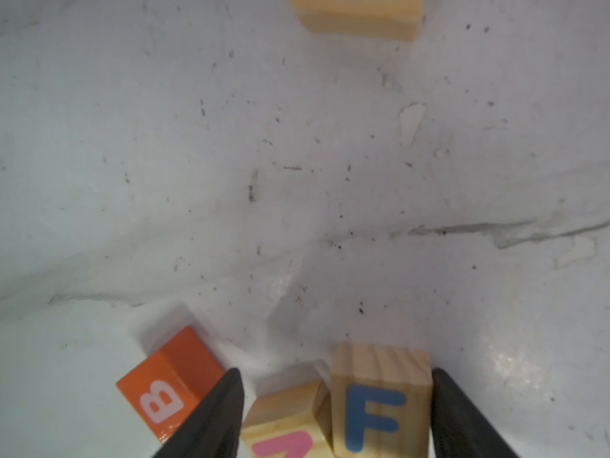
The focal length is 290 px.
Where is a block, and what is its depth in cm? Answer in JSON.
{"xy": [381, 378], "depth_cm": 8.4}
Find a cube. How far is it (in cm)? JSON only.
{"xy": [367, 0], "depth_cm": 6.4}
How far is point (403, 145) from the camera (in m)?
0.082
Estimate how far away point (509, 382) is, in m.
0.091
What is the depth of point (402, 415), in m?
0.083
